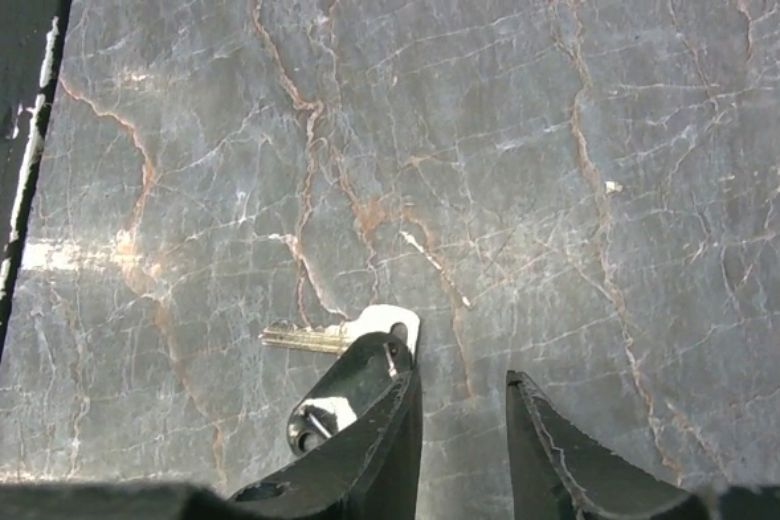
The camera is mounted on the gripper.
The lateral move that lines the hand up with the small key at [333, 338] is 1.6 inches left.
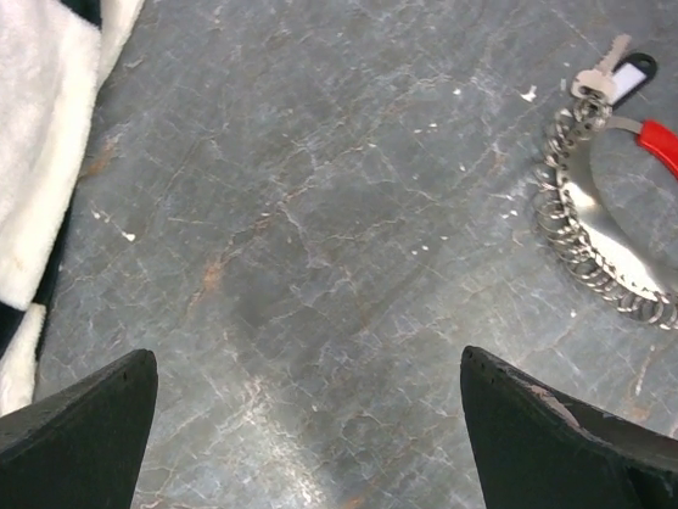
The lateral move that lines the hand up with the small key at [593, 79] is 7.1 inches right.
